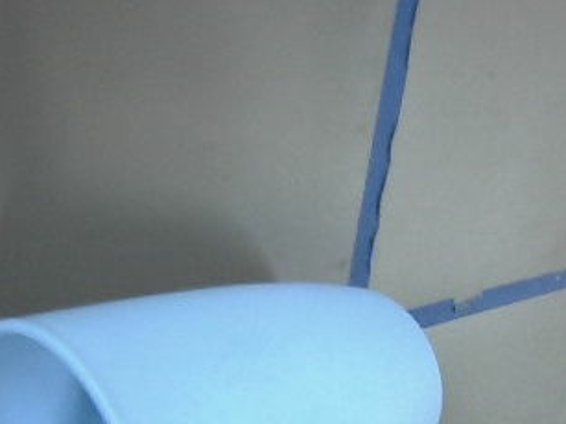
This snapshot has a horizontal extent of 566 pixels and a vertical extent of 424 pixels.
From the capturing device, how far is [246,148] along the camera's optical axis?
22.4cm

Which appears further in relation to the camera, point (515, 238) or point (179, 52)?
point (515, 238)

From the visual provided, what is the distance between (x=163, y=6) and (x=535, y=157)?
159 mm

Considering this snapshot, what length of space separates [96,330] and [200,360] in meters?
0.02

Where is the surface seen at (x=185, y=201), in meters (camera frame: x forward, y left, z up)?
(0.217, 0.024, 0.002)

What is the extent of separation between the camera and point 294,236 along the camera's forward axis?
0.799 feet

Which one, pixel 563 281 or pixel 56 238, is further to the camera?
pixel 563 281

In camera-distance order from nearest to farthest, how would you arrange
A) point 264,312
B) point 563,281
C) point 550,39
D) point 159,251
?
1. point 264,312
2. point 159,251
3. point 550,39
4. point 563,281

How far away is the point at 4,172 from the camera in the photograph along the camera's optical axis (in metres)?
0.18

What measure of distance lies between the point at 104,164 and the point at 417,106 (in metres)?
0.10

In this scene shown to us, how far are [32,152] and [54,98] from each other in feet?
0.04

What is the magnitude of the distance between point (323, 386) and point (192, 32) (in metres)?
0.09

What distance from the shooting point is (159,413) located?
15.4 centimetres

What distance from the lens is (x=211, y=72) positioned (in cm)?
21.2

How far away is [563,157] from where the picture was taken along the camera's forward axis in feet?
1.03

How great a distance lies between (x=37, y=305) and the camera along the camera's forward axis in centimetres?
19.8

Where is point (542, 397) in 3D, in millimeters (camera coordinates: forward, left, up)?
(357, -110, -78)

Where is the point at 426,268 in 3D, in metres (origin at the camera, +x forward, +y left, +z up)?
(0.284, -0.048, -0.019)

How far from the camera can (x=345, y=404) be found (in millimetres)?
186

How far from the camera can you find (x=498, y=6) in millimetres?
269

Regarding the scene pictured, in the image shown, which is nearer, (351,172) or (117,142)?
(117,142)

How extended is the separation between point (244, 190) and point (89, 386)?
3.46 inches

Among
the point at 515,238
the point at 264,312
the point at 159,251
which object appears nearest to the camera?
the point at 264,312
